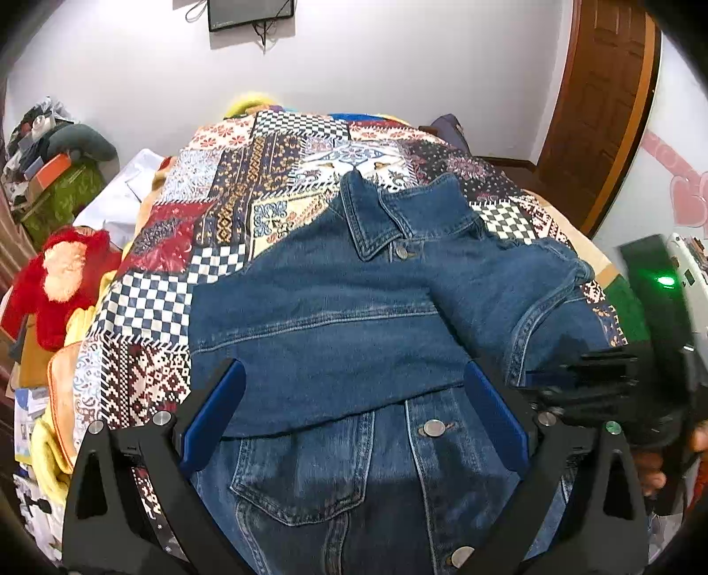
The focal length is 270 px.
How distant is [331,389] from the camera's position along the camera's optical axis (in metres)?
0.22

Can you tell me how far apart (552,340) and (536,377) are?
0.07 m

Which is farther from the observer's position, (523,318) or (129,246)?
(129,246)

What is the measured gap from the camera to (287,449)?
189 mm

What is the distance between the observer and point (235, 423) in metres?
0.21

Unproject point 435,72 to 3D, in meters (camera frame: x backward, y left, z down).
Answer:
(-1.187, -0.471, -1.247)

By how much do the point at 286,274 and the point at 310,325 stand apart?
6.9 cm

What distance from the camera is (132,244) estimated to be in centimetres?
36.3

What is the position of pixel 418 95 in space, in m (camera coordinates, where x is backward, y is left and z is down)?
(-1.301, -0.376, -1.124)

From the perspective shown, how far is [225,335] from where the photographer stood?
0.27 meters

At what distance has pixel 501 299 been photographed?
0.23 metres

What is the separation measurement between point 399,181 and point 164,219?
0.43 meters

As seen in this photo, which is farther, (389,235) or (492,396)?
(389,235)

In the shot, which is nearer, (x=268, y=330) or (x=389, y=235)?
(x=268, y=330)

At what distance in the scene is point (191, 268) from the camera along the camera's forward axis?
336 millimetres

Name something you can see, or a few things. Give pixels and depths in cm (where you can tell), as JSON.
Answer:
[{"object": "patchwork bedspread", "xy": [248, 186], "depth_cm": 43.4}, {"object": "blue denim jacket", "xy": [345, 319], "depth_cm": 26.5}, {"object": "dark screen", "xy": [249, 13]}, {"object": "wooden door", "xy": [606, 110]}, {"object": "white cloth", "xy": [124, 194]}, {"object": "red plush toy", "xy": [66, 278]}]

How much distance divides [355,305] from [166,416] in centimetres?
22.1

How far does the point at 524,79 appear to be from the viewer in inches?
48.51
